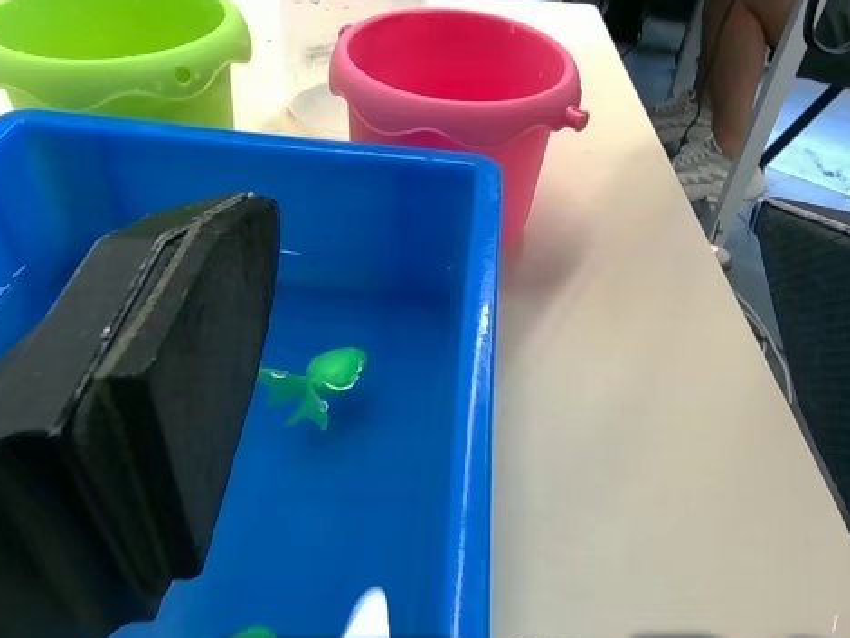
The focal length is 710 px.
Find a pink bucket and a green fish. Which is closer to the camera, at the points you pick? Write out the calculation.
Pink bucket: at (453, 80), depth ~ 39.9 cm
Green fish: at (331, 373), depth ~ 26.2 cm
Comparison: 26.2 < 39.9
Closer to the camera: green fish
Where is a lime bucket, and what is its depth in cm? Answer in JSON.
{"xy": [160, 56], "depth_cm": 30.7}
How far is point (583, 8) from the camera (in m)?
0.696
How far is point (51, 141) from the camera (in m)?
0.284
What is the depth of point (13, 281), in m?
0.285
